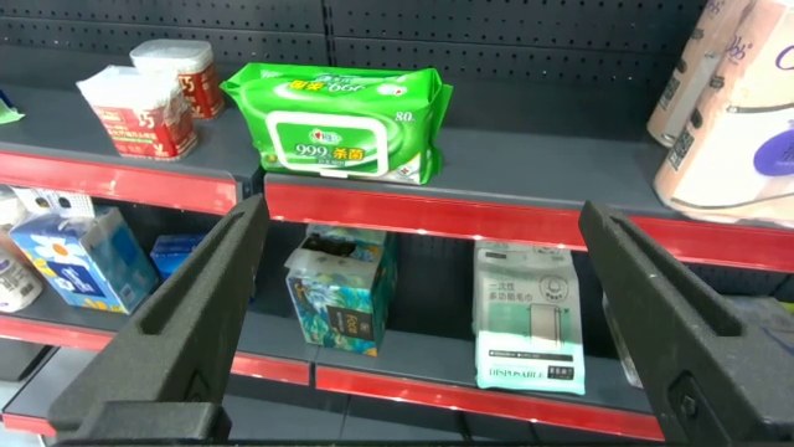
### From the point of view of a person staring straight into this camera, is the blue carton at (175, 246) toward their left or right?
Right.

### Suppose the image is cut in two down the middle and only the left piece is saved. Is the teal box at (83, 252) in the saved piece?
Yes.

